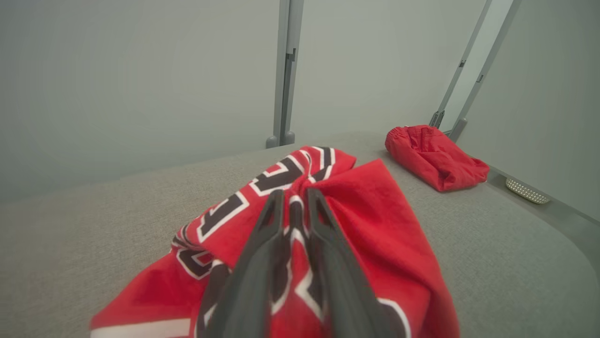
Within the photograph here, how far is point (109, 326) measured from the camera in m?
0.12

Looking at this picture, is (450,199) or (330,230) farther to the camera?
(450,199)

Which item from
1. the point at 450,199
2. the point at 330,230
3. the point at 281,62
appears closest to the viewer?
the point at 330,230

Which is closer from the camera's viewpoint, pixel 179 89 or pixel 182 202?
pixel 182 202

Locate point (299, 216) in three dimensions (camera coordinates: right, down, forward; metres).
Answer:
(0.000, 0.015, 0.092)

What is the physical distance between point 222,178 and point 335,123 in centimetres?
65.0

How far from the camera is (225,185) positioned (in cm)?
32.1

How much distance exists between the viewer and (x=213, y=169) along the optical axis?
35.9 cm

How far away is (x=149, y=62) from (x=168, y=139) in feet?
0.60

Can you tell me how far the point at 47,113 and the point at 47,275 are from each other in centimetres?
42.4

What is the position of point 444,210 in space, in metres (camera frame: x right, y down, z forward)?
(0.209, 0.045, 0.331)

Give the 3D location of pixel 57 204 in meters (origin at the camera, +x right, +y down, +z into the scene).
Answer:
(-0.292, 0.032, 0.266)

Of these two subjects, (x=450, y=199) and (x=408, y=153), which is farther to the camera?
(x=408, y=153)

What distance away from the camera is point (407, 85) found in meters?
1.00

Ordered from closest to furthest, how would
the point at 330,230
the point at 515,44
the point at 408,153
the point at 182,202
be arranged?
the point at 330,230, the point at 182,202, the point at 408,153, the point at 515,44

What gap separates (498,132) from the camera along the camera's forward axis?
3.296 ft

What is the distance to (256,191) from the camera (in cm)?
10.6

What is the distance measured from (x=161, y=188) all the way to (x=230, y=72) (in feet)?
1.30

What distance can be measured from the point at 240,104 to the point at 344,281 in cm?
65.3

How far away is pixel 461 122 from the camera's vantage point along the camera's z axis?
1148 mm

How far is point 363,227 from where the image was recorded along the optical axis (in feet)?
0.33

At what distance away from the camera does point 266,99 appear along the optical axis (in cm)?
68.1

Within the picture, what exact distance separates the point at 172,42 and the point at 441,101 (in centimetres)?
128.4
